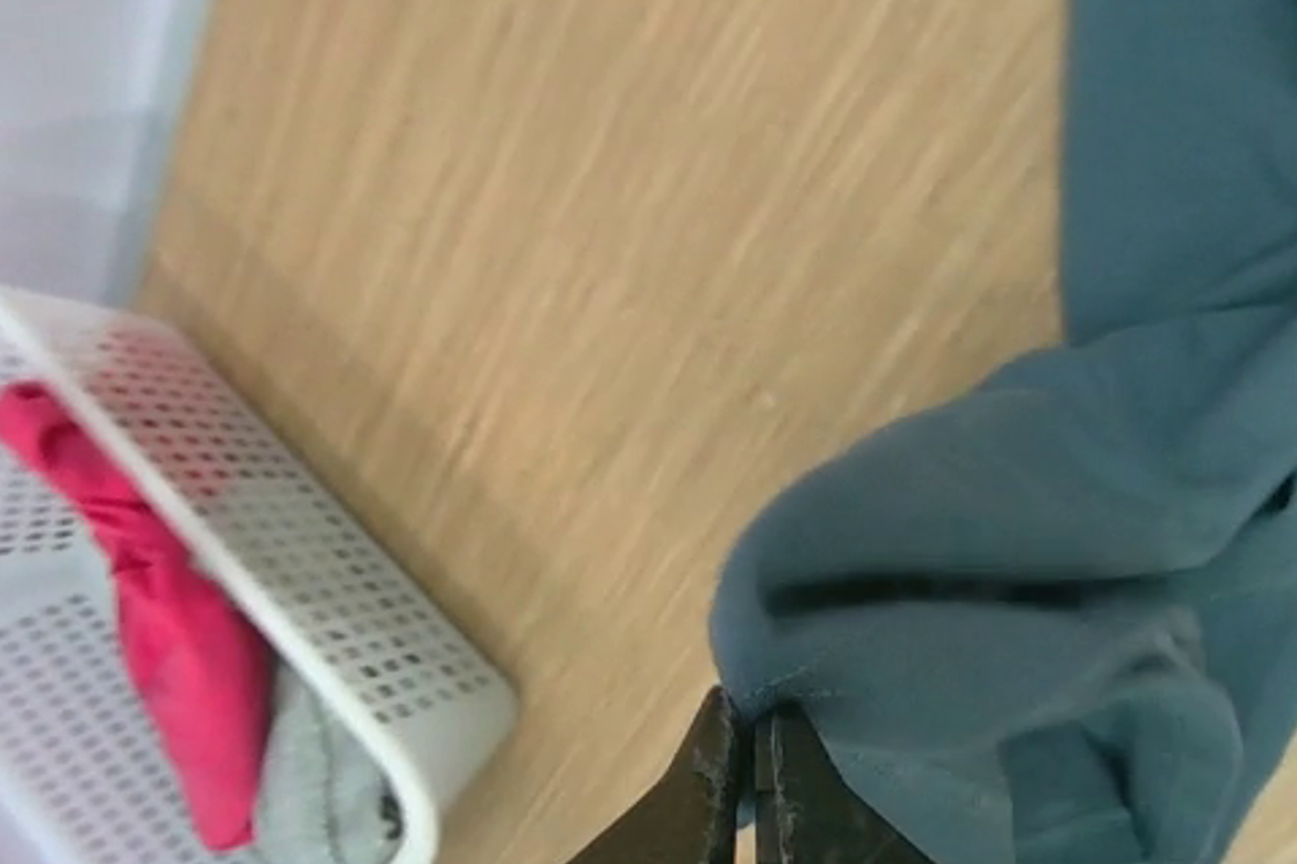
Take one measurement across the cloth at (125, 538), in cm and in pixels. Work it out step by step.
Physical size ~ 18.9 cm
Opposite edges: (47, 390), (257, 788)
Size in pixels = sqrt((257 - 47)**2 + (788 - 390)**2) = 450 px
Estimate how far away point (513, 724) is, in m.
0.489
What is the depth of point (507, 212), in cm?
42.7
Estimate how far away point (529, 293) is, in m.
0.433
